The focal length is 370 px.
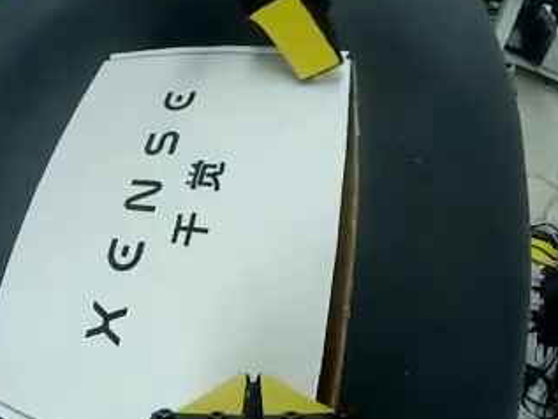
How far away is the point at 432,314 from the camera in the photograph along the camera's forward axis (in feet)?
0.51

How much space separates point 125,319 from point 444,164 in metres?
0.18

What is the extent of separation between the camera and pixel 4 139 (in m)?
0.23

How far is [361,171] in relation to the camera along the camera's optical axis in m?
0.19

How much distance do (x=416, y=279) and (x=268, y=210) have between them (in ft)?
0.26

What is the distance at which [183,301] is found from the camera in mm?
131

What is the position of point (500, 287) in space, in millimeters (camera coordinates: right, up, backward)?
(112, -36, -159)

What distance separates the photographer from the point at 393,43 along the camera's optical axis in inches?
9.69

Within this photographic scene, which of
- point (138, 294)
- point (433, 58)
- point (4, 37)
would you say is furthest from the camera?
point (4, 37)

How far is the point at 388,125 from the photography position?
20.8cm

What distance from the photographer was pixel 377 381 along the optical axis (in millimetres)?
144

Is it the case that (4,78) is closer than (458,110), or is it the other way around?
(458,110)

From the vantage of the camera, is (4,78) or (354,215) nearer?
(354,215)

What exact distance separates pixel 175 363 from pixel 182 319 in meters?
0.02

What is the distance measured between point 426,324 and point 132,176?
15.1 centimetres

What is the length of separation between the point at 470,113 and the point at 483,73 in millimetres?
51

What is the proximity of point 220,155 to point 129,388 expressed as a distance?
104mm

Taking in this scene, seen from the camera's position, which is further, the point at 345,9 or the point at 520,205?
the point at 345,9

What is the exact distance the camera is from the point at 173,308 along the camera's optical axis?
13.0cm

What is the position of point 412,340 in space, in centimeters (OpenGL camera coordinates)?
(6.1, -5.7, -15.1)

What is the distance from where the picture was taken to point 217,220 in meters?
0.14

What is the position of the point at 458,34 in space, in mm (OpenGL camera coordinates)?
(148, 146, -254)

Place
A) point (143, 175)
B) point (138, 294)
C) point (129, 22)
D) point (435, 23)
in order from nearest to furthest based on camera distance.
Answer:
point (138, 294) → point (143, 175) → point (435, 23) → point (129, 22)
